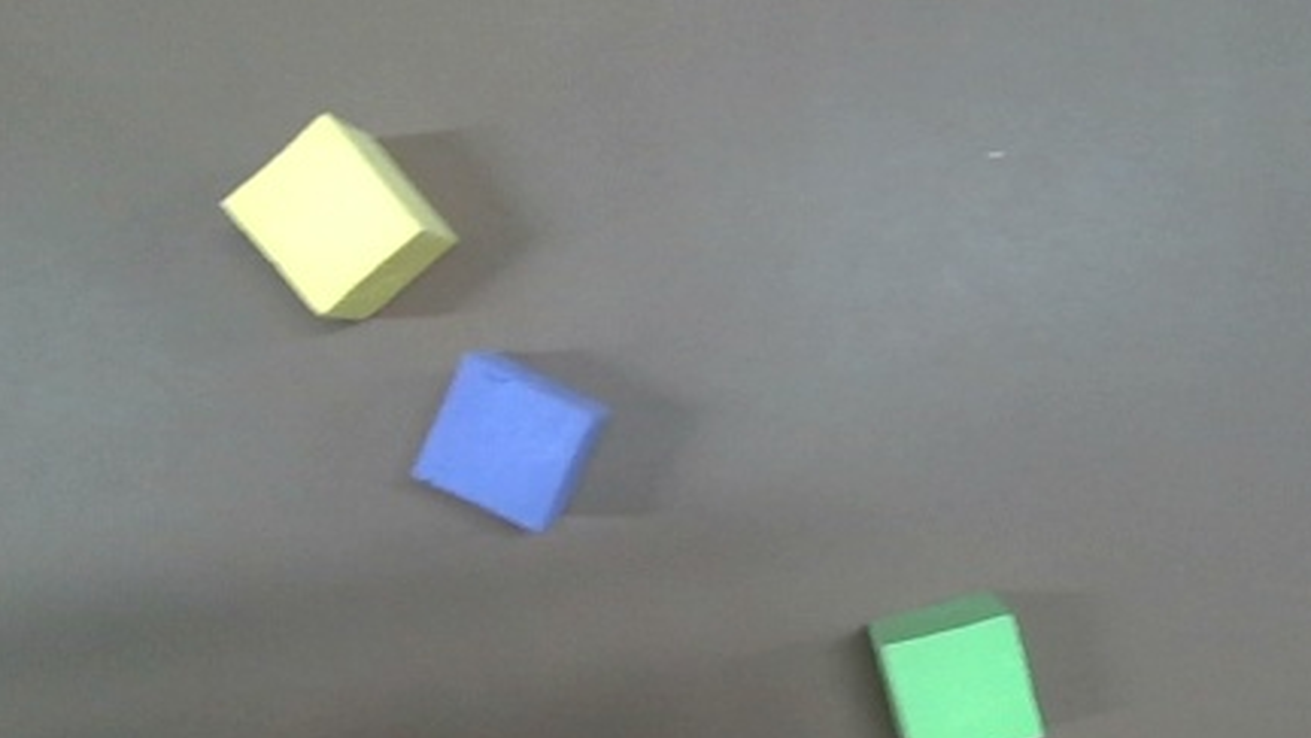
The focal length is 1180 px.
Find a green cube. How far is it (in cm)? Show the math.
Location: (957, 681)
Opposite edges: (887, 701), (1028, 663)
Apparent span = √((1028 − 887)² + (701 − 663)²) = 146 px
Real span ≈ 6.5 cm
Depth = focal length × real span / apparent span = 1180 × 6.5 / 146 = 52.5 cm
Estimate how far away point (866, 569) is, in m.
0.575
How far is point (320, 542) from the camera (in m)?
0.575
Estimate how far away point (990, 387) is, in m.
0.563
